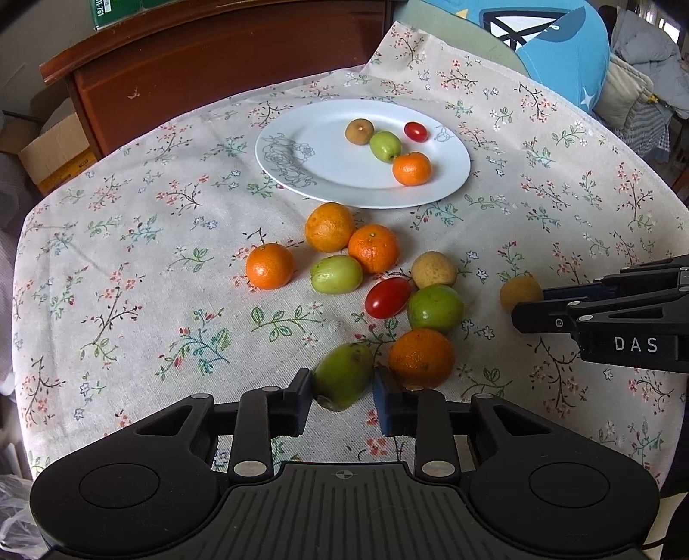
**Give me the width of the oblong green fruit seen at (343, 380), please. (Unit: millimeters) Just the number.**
26

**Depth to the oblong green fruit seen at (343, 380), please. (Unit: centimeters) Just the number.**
14.3

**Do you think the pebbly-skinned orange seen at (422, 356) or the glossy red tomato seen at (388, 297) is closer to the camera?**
pebbly-skinned orange

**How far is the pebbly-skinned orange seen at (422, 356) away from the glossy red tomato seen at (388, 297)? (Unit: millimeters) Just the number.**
45

